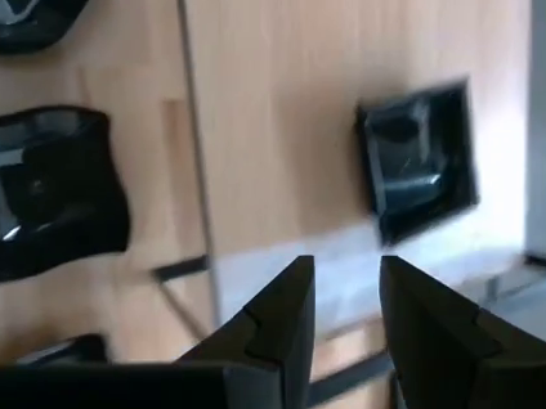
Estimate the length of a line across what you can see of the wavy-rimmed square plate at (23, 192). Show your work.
Actual size ≈ 8.4 cm
Opposite edges: (5, 116), (41, 272)
Apparent size = sqrt((41 - 5)^2 + (272 - 116)^2) = 160 px
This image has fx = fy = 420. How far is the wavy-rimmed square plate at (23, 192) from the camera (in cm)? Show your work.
Distance = focal length * actual size / apparent size = 420 * 8.4 / 160 = 22.1 cm
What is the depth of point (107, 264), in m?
0.273
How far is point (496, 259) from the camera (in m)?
0.247
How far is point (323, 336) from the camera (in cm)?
18.8
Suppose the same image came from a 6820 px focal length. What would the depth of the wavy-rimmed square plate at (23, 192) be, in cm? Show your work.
Distance = focal length * actual size / apparent size = 6820 * 8.4 / 160 = 358.1 cm
